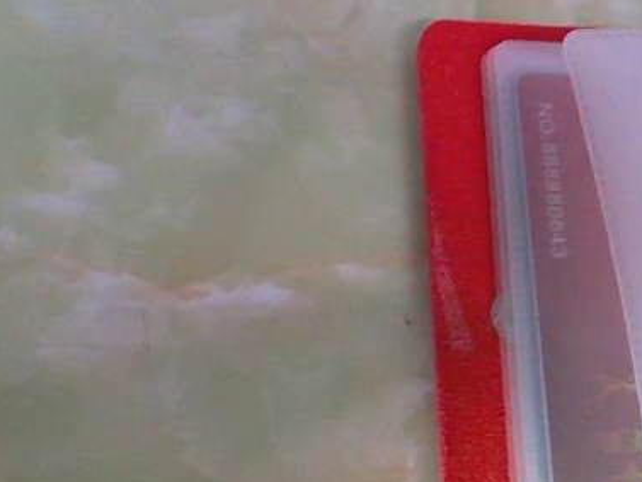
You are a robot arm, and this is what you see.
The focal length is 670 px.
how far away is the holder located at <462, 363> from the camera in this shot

Approx. 4.4 inches

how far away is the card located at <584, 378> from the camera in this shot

Approx. 4.2 inches

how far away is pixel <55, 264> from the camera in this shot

Approx. 4.2 inches

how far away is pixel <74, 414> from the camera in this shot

Approx. 4.0 inches

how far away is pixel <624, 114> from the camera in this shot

Approx. 4.4 inches

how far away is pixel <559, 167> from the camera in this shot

Approx. 4.4 inches

